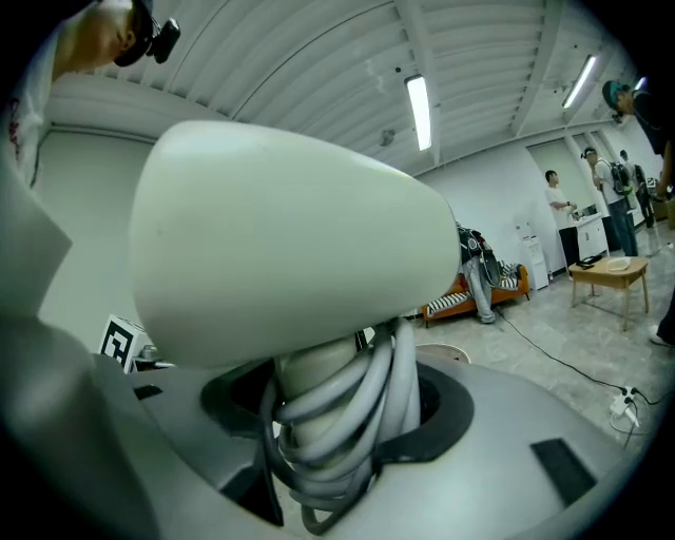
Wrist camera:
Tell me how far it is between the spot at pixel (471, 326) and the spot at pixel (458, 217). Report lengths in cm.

194.1 centimetres

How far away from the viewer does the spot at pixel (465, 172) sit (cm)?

231.9 centimetres

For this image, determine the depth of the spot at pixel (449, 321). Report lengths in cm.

216.2 centimetres

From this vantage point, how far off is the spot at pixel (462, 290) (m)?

2.177 metres

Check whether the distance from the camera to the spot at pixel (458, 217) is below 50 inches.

no

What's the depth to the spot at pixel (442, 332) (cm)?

191.1 centimetres

